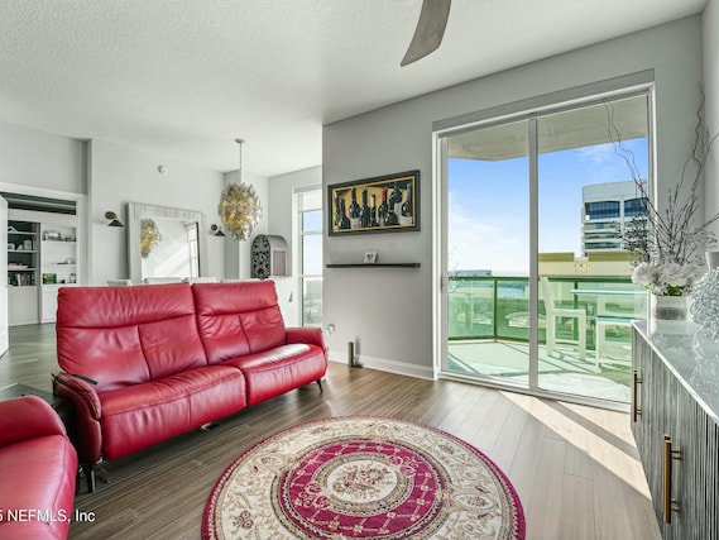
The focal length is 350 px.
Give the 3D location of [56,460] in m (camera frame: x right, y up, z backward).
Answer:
(-1.07, -0.67, -1.25)

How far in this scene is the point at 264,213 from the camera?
6693mm

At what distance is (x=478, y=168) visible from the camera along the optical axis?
345 cm

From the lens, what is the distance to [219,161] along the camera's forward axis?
5.81 metres

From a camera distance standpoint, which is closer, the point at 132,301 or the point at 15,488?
the point at 15,488

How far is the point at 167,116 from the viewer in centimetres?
409

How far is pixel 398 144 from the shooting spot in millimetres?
3777

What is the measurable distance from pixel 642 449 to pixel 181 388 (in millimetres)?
2596

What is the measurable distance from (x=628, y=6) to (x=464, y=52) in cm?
107

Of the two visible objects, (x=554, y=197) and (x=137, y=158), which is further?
(x=137, y=158)

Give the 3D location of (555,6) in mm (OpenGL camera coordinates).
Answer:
(1311, 1759, -2352)

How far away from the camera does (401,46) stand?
2.77 m

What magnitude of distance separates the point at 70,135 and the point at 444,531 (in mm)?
5955

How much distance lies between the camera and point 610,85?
8.79 ft

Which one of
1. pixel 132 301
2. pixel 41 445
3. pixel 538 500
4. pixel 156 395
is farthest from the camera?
pixel 132 301

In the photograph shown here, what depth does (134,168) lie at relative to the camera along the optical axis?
5206 millimetres

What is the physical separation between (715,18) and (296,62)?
2.85 meters

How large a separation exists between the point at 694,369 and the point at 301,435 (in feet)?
6.74

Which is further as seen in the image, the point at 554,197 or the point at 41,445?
the point at 554,197

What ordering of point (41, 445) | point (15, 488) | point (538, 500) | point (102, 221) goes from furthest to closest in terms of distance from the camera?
point (102, 221)
point (538, 500)
point (41, 445)
point (15, 488)

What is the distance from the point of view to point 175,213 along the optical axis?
566 cm

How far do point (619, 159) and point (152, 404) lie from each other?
3703mm

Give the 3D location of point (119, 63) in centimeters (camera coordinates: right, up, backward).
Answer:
(-204, 175, -301)
